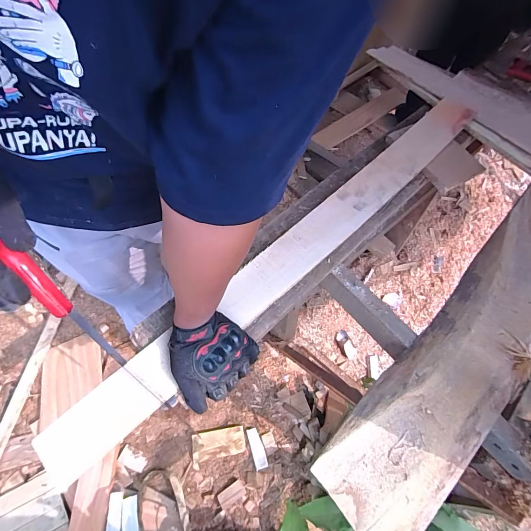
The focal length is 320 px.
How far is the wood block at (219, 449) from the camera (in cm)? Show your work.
Edges: (192, 452), (245, 439)
Physical size ≈ 17.7 cm
Size in the image = √((245 − 192)² + (452 − 439)²) = 55 px
Depth = focal length × physical size ÷ size in the image = 320 × 17.7 ÷ 55 = 103.0 cm
